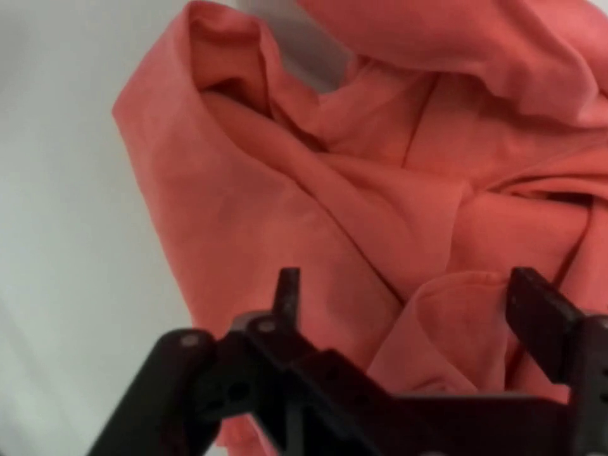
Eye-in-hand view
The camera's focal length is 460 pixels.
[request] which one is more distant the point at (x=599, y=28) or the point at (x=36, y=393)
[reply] The point at (x=36, y=393)
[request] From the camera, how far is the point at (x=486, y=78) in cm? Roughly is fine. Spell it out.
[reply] Thirteen centimetres
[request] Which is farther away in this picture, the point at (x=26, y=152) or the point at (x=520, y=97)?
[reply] The point at (x=26, y=152)
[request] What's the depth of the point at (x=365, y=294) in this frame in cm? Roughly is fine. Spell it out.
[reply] Seventeen centimetres
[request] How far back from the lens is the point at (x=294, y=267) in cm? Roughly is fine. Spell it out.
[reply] Sixteen centimetres
